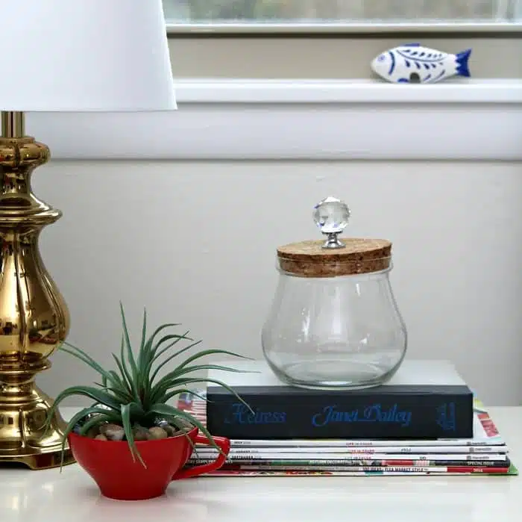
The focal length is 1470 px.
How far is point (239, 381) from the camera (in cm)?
137.1
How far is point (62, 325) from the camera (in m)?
1.391
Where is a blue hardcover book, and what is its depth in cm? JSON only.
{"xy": [341, 411], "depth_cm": 131.7}
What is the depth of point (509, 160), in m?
1.653
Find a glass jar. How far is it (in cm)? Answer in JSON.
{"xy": [334, 311], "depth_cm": 135.6}
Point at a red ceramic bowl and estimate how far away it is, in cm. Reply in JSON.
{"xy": [133, 473], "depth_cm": 125.0}
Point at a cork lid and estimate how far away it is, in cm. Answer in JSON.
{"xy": [334, 247], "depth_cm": 134.7}
